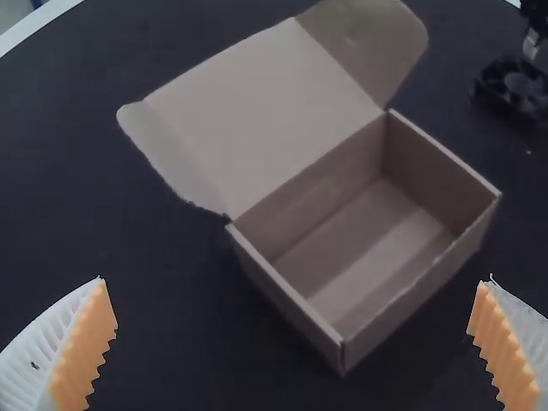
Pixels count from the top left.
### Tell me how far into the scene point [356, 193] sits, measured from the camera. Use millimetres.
451

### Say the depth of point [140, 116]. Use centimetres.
32.2

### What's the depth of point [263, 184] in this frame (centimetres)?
36.0

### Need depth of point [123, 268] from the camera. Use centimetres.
44.9

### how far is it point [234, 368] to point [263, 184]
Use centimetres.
15.5

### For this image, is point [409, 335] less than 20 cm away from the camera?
No.

